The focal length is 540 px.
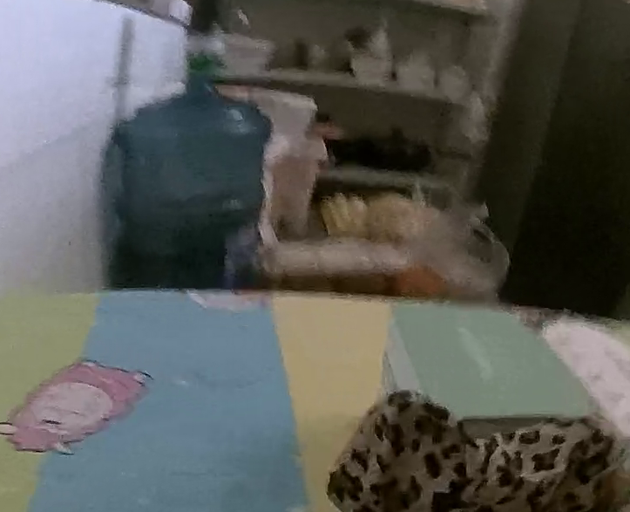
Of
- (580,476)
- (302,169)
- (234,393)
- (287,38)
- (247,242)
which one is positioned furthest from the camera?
(287,38)

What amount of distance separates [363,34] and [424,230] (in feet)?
3.757

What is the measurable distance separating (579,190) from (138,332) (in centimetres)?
183.9

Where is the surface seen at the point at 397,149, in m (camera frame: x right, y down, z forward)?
(0.288, -0.403, 1.965)

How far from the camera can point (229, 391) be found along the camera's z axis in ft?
0.916

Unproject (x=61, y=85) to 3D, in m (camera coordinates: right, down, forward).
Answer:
(-0.304, -0.220, 0.566)

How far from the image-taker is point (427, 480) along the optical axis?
0.490 ft

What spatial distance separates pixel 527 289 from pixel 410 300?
44.93 inches

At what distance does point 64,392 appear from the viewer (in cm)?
27.1

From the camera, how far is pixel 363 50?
5.920 ft

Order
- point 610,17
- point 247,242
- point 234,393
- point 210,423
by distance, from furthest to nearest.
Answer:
point 610,17, point 247,242, point 234,393, point 210,423

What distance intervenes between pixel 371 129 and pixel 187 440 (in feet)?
6.495

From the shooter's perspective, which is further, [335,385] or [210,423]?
[335,385]

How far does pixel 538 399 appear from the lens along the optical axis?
17.7 centimetres

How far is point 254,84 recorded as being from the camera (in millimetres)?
1901

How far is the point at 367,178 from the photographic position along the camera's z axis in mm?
1932

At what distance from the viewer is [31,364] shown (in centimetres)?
29.7

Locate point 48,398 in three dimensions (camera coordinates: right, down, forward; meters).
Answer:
(-0.152, 0.066, 0.266)

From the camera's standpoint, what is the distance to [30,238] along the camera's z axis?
518mm

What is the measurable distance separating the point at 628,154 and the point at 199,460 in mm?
1996

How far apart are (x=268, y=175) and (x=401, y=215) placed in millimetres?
336

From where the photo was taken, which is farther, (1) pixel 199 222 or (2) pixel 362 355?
(1) pixel 199 222

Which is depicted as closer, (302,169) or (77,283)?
(77,283)
